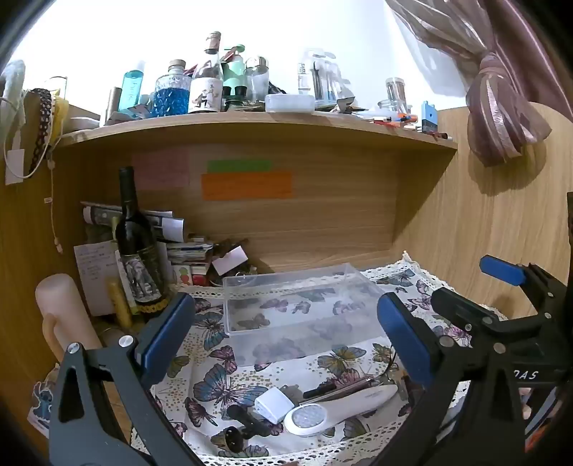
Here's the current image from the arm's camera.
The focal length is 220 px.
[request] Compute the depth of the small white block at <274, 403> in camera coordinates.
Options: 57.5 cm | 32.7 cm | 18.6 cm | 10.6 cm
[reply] 18.6 cm
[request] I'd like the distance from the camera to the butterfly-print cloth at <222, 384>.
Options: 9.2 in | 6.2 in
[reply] 9.2 in
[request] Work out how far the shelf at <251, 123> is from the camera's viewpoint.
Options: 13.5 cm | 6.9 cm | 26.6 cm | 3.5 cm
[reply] 26.6 cm
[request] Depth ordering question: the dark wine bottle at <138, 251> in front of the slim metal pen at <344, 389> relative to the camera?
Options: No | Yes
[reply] No
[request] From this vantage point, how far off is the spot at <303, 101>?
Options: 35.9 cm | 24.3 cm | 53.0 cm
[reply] 24.3 cm
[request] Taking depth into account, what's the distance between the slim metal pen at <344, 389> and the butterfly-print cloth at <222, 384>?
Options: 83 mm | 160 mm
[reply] 160 mm
